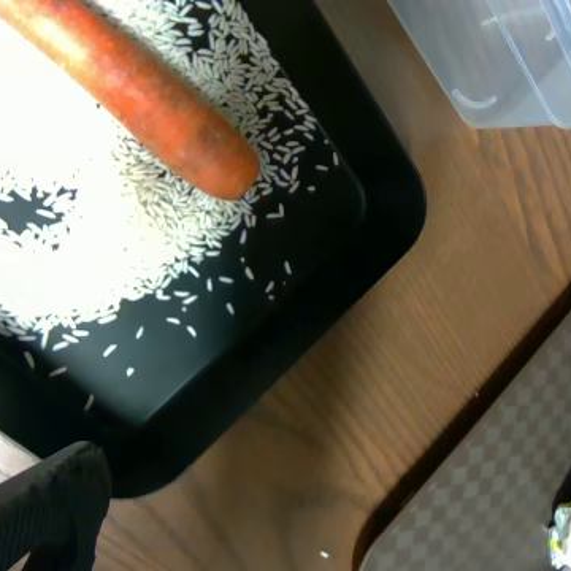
> Would the carrot be on the right or left hand side of a person looking over the camera's shoulder?
Left
> After spinning the image half a turn, is the carrot on the left-hand side?
No
